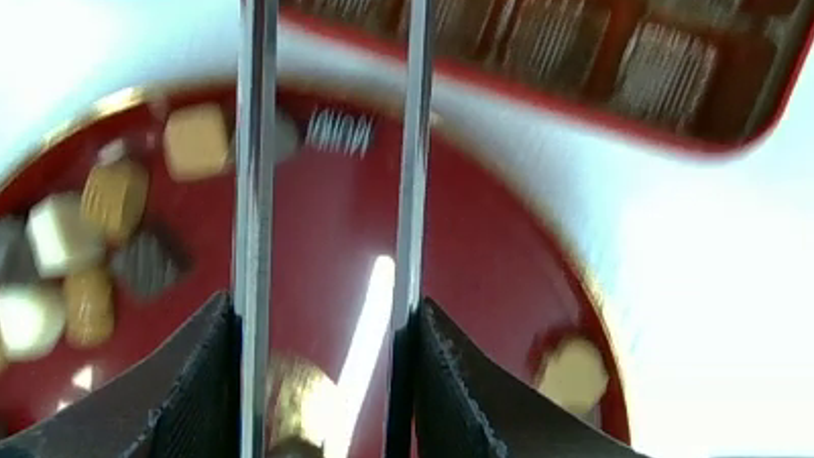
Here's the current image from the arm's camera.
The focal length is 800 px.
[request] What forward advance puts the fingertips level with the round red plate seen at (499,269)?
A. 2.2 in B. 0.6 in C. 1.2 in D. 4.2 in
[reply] D.
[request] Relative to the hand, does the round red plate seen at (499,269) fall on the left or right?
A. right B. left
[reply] A.
